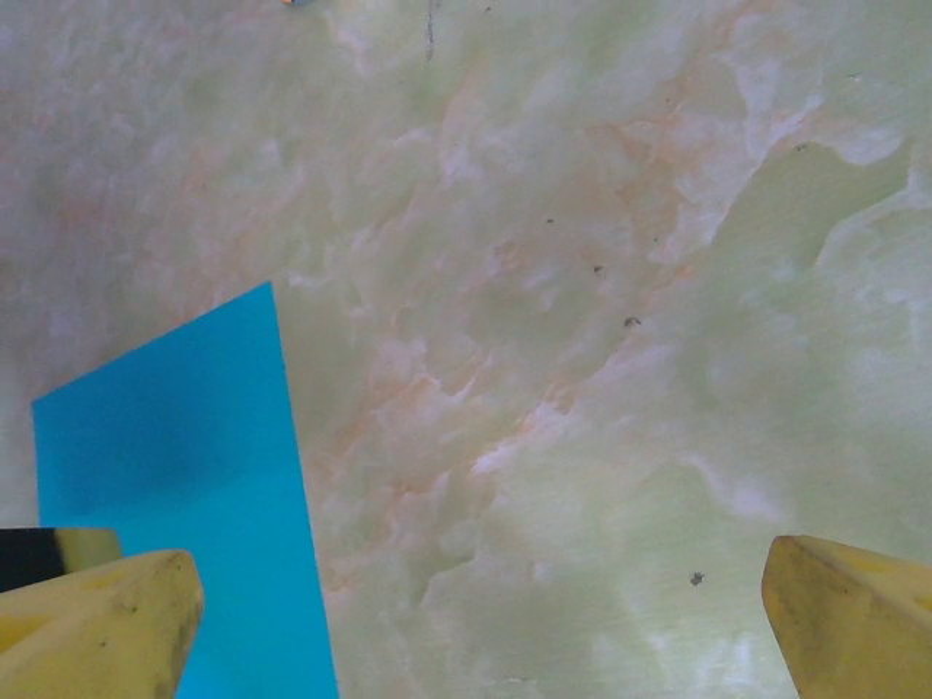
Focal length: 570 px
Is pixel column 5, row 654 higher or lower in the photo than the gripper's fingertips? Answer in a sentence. Pixel column 5, row 654 is lower in the photo.
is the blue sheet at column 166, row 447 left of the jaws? Yes.
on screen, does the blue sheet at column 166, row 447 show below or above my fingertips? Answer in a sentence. In the picture, the blue sheet at column 166, row 447 is above the fingertips.
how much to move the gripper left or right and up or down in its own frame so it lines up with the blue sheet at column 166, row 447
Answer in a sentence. Go 0.143 m to the left and 0.078 m down.
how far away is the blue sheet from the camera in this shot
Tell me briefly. 0.261 m or so.
